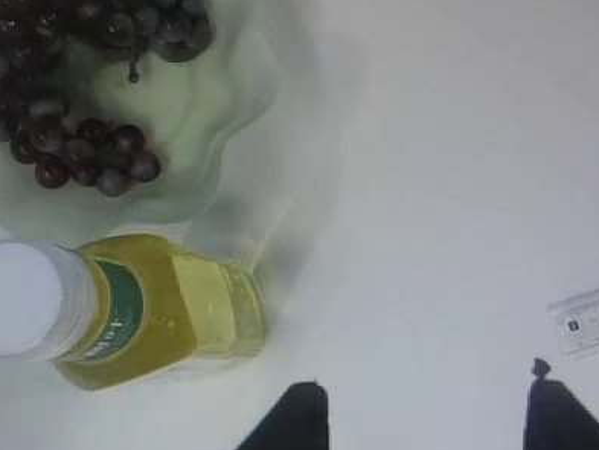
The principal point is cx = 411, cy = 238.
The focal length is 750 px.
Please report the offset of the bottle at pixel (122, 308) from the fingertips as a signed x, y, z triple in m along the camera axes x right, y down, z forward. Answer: -0.112, -0.006, 0.163
